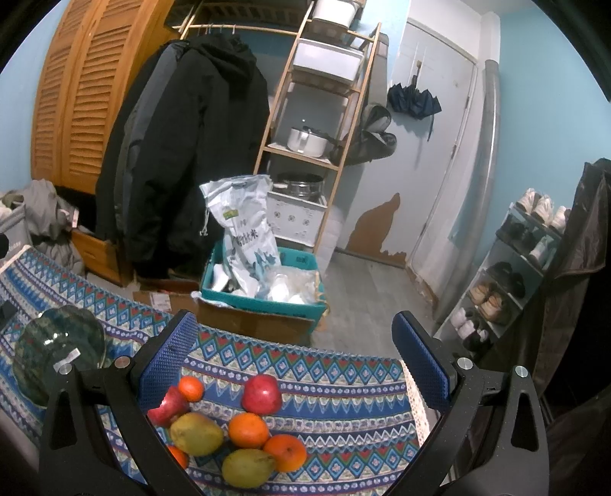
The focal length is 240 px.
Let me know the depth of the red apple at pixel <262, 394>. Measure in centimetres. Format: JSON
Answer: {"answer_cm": 30.3}
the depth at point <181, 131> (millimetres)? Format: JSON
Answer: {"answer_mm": 534}
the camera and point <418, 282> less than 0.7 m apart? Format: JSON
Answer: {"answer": false}
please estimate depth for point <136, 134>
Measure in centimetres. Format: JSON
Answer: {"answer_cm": 50.2}
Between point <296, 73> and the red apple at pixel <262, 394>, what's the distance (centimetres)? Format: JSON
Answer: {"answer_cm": 94.4}
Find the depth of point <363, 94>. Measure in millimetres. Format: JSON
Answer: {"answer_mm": 691}
